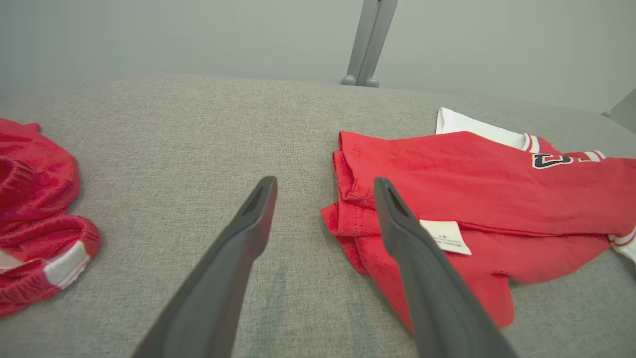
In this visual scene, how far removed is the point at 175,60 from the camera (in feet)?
1.851

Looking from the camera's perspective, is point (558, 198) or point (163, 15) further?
point (163, 15)

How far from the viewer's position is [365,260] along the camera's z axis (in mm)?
155

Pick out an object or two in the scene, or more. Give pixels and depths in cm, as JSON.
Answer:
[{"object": "garment", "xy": [477, 198], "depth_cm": 19.9}]

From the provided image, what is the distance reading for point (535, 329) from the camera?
16.2cm

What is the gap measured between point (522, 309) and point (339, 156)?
0.586 ft

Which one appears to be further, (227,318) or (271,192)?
(271,192)

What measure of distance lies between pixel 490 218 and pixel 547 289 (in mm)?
75

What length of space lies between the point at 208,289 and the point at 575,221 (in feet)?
0.928

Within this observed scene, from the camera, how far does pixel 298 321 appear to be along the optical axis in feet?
0.481

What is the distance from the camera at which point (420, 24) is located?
559 millimetres

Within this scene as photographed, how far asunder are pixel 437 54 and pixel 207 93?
591 mm

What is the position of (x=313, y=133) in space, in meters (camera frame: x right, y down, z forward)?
(-0.004, -0.042, 0.259)

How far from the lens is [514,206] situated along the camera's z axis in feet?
0.630

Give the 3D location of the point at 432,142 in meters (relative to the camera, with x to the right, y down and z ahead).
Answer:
(0.114, -0.029, 0.238)

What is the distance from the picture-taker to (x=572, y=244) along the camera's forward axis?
7.24 inches

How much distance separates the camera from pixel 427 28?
1.861ft

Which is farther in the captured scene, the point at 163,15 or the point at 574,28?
the point at 574,28
